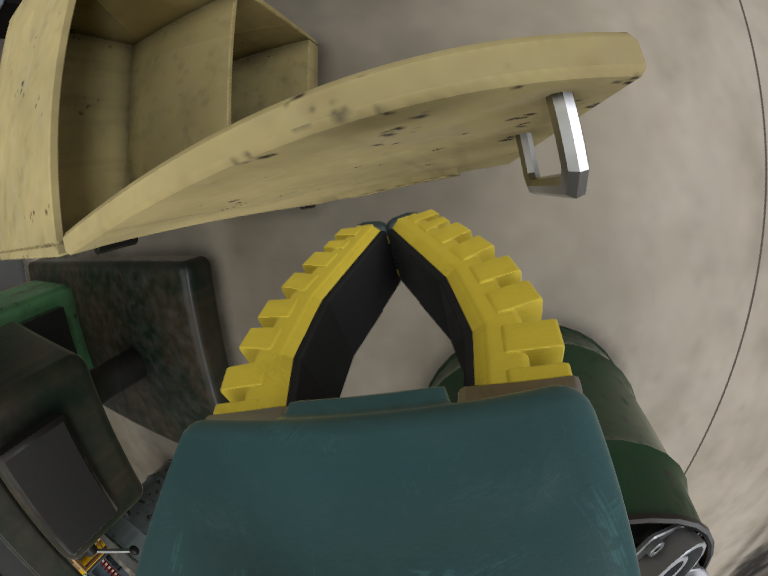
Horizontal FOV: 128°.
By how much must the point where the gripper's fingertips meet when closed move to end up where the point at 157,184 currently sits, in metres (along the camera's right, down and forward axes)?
(-0.129, -0.042, 0.014)

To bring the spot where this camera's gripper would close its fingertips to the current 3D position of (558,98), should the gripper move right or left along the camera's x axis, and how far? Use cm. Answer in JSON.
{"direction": "right", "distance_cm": 7.1}

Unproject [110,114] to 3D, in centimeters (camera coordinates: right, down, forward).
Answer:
(-51.8, -32.8, 44.3)

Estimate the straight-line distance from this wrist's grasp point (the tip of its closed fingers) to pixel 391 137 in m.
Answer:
0.07

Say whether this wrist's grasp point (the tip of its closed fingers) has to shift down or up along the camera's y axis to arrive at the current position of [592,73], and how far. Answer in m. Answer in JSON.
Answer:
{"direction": "up", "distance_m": 0.066}

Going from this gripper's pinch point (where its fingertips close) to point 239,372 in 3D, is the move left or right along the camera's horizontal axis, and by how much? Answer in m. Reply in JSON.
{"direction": "left", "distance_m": 0.042}

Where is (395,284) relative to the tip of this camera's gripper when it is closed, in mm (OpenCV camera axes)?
(0, 14, -1)

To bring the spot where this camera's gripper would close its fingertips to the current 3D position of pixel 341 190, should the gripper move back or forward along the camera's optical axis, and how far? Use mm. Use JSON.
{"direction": "forward", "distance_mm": 338}

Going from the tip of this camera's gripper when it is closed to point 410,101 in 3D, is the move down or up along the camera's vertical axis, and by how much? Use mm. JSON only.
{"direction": "up", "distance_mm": 55}

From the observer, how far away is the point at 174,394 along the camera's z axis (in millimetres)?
948

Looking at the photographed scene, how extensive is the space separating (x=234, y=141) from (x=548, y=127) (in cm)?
20.8

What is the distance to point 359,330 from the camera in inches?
4.64

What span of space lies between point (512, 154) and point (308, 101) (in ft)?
1.15

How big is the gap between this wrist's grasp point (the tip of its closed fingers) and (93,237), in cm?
22.5

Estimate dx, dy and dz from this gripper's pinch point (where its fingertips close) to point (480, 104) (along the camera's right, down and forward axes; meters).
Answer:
(0.038, -0.065, -0.009)

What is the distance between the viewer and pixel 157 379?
955 mm

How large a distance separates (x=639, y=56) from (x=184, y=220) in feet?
1.17

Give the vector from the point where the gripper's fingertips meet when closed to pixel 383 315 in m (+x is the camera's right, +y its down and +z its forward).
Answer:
(-0.006, 0.080, 0.665)

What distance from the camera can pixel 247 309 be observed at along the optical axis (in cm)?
90.6

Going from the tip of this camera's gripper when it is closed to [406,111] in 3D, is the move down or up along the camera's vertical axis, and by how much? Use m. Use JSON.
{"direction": "up", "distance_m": 0.056}
